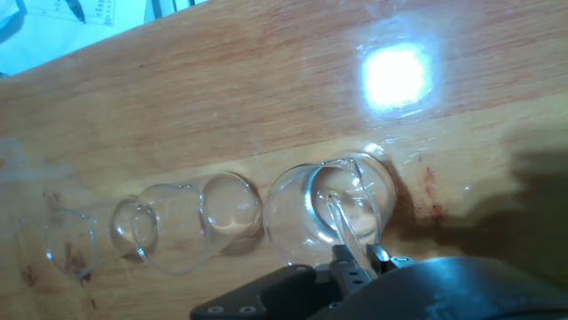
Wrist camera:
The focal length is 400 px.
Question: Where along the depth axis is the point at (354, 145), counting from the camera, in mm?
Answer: From the viewpoint of this photo, the point at (354, 145) is 375 mm away.

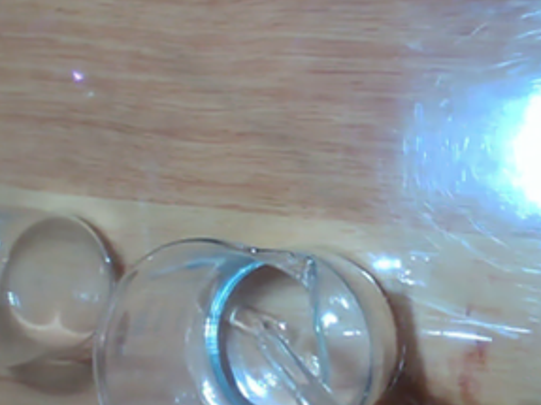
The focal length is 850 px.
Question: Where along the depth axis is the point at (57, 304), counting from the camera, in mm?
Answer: From the viewpoint of this photo, the point at (57, 304) is 431 mm away.

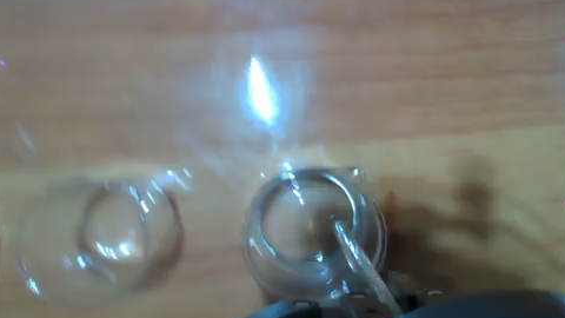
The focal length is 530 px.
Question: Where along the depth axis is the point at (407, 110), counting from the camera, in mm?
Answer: From the viewpoint of this photo, the point at (407, 110) is 421 mm away.

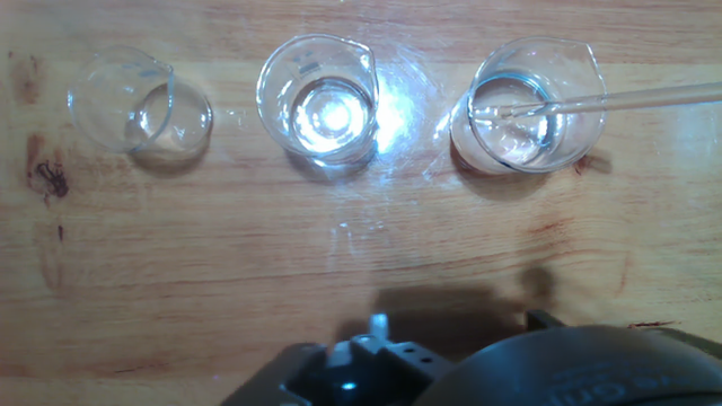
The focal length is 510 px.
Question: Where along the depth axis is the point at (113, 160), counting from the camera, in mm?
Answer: From the viewpoint of this photo, the point at (113, 160) is 438 mm away.

